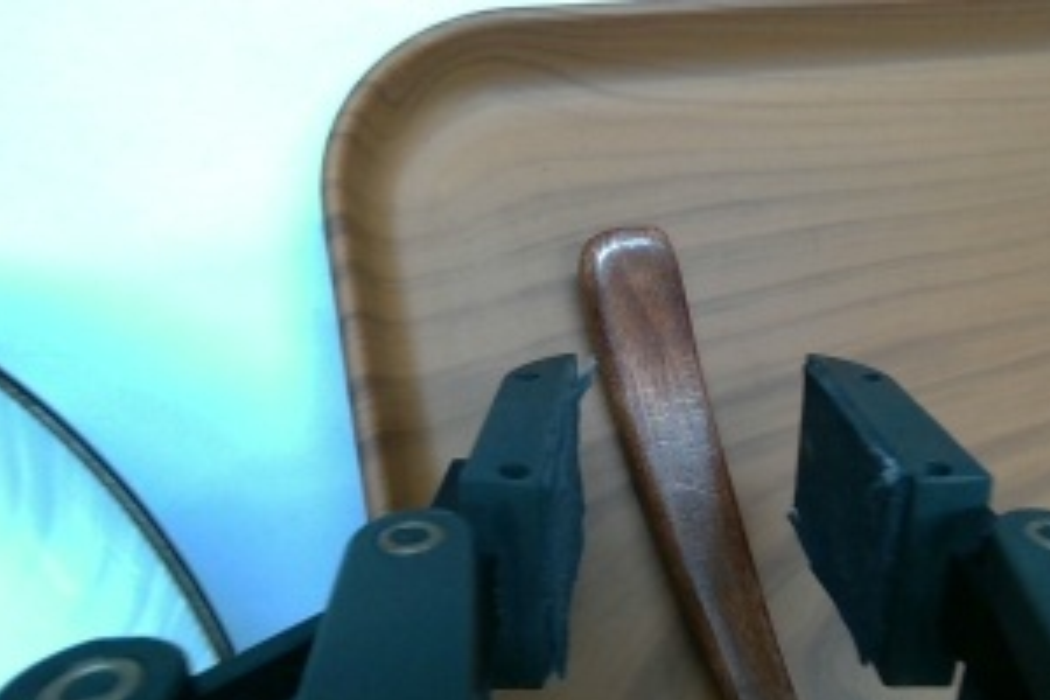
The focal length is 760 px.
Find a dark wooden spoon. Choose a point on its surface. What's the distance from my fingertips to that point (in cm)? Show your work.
Where the fingertips would meet: pixel (705, 470), depth ~ 11.4 cm
Dark wooden spoon: pixel (680, 456), depth ~ 11.3 cm
Ahead = object depth - fingertip depth = 11.3 - 11.4 = -0.1 cm
Right of the fingertips ~ -0.4 cm
Down from the fingertips ~ -0.2 cm
Straight-line distance = sqrt(ahead**2 + right**2 + down**2) = sqrt((-0.1)**2 + (-0.4)**2 + (-0.2)**2) = 0.5 cm
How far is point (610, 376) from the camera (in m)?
0.117
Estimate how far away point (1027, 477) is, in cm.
12.9
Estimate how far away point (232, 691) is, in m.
0.063
